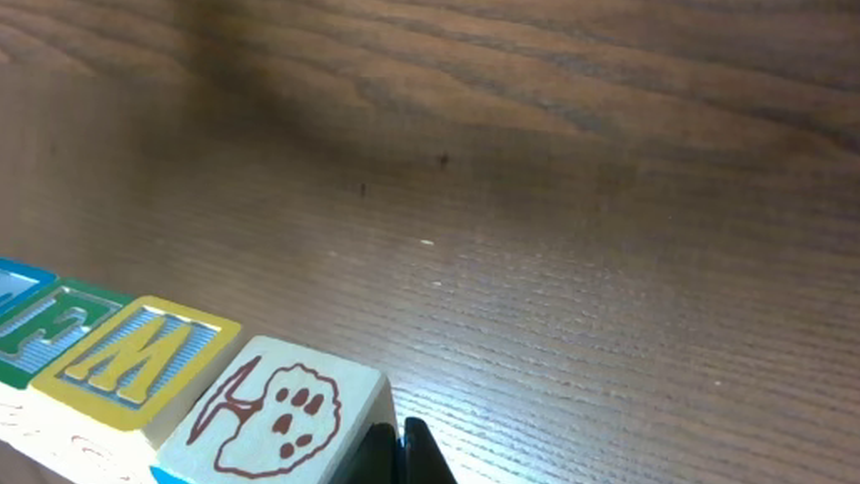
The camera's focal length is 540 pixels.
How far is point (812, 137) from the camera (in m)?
0.176
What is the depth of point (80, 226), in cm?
30.1
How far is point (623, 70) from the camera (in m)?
0.198
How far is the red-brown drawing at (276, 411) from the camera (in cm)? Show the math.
Actual size ≈ 2.3 cm
Edges: (223, 472), (313, 371)
Apparent size = √((313 - 223)² + (472 - 371)²) = 135 px
Distance from the camera = focal length · actual size / apparent size = 540 · 2.3 / 135 = 9.2 cm
